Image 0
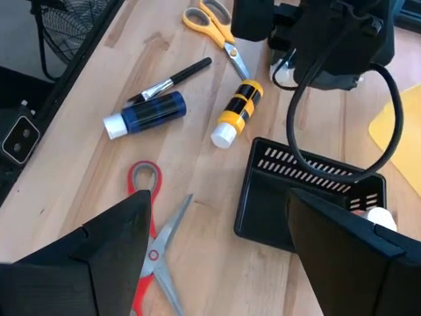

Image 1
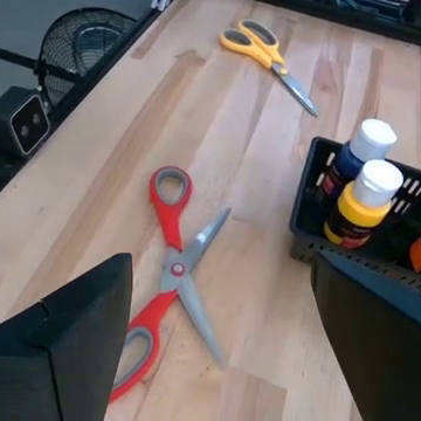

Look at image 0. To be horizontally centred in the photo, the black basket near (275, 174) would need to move left.
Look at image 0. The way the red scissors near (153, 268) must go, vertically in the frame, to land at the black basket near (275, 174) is up.
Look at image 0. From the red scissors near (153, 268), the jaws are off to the right as seen in the photo.
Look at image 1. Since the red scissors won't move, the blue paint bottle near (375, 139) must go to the left in the image to meet it.
